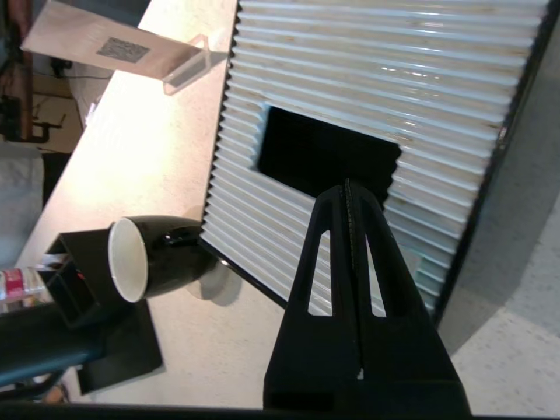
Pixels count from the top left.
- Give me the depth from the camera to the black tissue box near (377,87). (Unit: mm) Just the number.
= 126
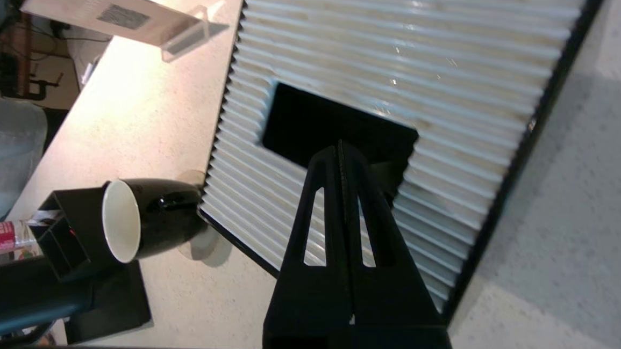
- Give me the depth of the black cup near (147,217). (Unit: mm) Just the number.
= 355
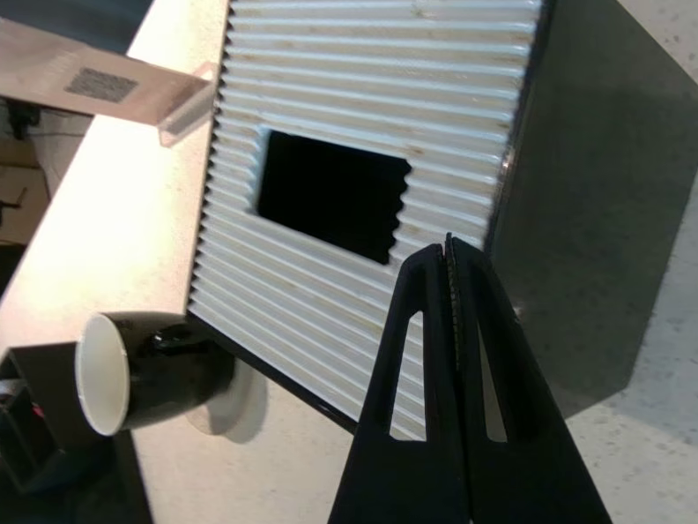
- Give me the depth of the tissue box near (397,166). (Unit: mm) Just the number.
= 165
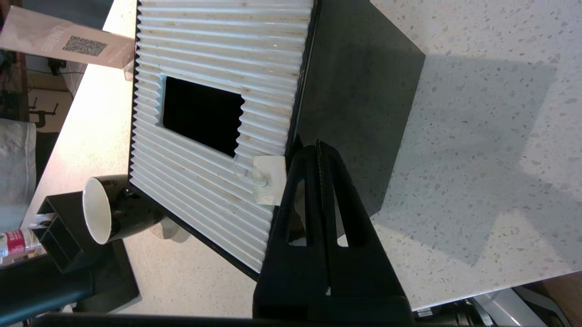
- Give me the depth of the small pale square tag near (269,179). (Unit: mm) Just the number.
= 125
